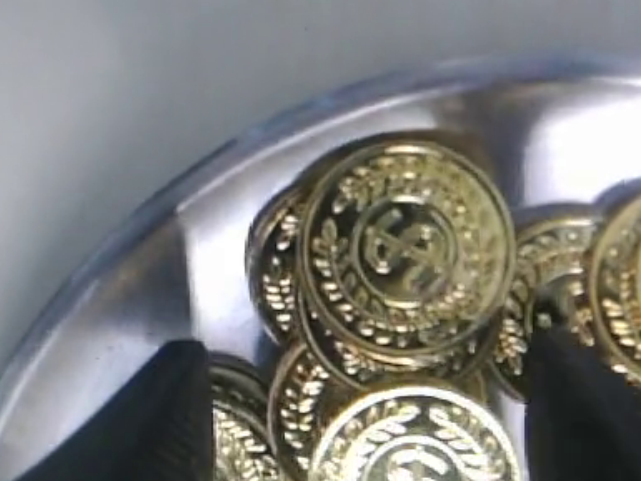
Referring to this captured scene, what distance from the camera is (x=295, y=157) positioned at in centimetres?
13.3

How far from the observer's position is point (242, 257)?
0.138 metres

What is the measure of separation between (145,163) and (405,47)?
0.050 metres

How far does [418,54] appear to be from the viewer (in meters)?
0.137

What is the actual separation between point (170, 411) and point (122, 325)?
0.046 metres

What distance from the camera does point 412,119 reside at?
0.421 feet

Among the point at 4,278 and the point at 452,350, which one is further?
the point at 4,278

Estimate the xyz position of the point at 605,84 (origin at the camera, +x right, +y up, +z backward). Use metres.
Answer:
(0.043, 0.024, -0.122)

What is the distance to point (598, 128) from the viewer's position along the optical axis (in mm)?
126

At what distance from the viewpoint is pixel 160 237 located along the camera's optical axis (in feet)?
0.454

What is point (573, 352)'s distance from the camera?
10.7 cm

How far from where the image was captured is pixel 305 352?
0.438ft

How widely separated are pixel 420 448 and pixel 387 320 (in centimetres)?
2.0

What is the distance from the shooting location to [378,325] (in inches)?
5.15

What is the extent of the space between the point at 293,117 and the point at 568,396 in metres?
0.060

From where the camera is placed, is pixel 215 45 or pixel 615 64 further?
pixel 215 45

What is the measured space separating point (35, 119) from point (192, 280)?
0.137 ft

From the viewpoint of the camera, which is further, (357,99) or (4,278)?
(4,278)

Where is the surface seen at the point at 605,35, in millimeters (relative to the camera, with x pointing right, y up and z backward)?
(47, 34, -133)

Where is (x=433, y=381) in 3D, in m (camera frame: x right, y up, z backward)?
(0.018, -0.022, -0.129)

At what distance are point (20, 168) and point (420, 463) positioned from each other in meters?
0.086
